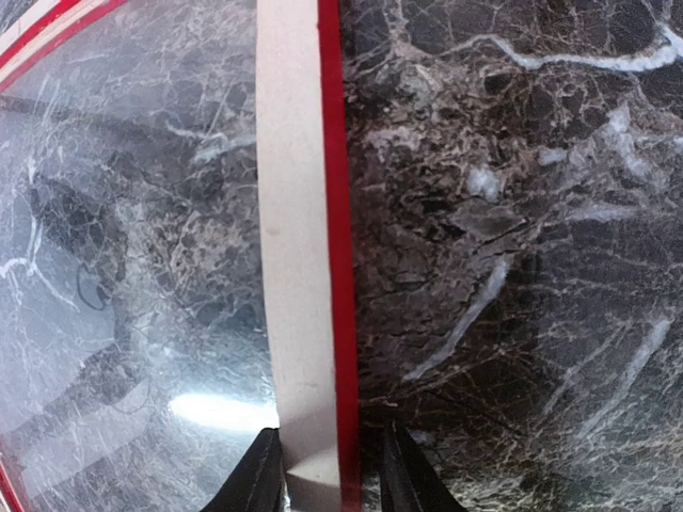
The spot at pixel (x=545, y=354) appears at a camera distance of 8.2 centimetres.
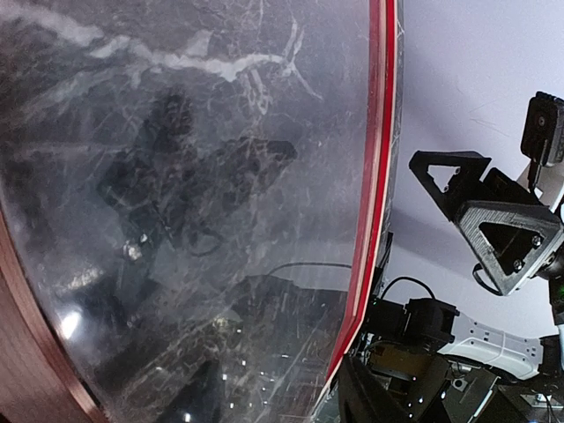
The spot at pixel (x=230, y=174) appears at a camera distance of 11.3 centimetres.
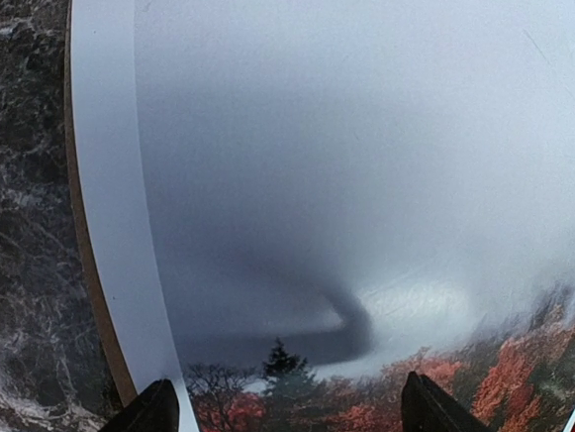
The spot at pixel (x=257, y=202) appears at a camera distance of 8.6 centimetres.
